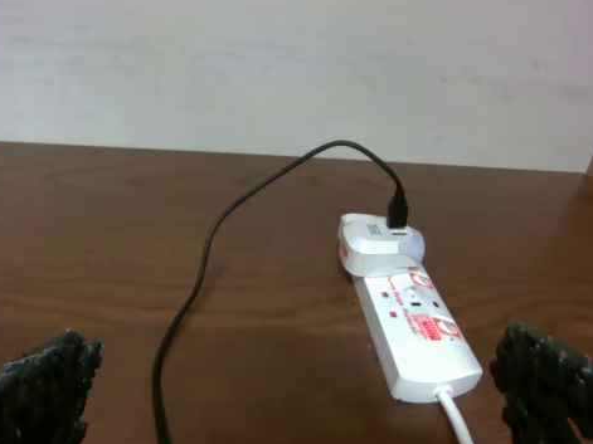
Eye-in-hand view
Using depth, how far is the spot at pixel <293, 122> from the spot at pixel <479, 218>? 281 mm.
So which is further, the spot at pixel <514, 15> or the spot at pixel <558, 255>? The spot at pixel <514, 15>.
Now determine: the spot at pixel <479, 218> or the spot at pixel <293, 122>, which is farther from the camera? The spot at pixel <293, 122>.
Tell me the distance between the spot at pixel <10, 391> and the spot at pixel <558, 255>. 518 mm.
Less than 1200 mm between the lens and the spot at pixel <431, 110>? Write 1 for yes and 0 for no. 1
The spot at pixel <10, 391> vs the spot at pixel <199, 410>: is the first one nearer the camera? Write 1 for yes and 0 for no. 1
